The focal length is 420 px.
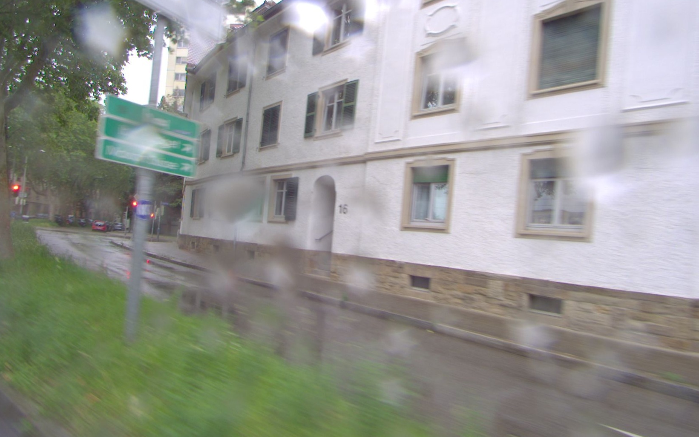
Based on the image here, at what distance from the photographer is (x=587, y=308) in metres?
8.36

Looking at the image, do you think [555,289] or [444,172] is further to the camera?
[444,172]

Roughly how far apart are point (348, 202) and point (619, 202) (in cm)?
734

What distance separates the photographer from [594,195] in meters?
8.56

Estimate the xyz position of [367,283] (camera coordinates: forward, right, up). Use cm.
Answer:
(1230, 51, -183)

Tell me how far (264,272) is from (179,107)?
33.0 ft

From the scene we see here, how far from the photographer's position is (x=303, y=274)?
14412 mm

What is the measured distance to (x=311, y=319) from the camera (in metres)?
14.9

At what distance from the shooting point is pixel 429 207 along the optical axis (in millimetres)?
11566

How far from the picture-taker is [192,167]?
4422 mm

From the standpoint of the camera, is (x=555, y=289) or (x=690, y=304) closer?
(x=690, y=304)

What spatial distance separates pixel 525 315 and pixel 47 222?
208ft

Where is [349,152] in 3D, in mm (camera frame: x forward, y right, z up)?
(13712, -30, 2034)

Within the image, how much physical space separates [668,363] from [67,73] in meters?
8.20

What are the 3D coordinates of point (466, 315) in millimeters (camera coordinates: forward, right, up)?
(8744, 2416, -1941)

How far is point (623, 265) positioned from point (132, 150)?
8.43 m

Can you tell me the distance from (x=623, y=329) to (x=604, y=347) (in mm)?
1573

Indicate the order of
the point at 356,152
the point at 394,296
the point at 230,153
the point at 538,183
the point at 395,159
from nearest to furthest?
the point at 538,183 → the point at 394,296 → the point at 395,159 → the point at 356,152 → the point at 230,153

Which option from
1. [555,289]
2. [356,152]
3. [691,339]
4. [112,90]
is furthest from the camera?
[356,152]

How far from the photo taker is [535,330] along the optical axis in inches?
308

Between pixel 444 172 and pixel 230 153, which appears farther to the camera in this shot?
pixel 230 153

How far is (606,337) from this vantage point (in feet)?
25.5

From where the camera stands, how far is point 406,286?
11312 mm
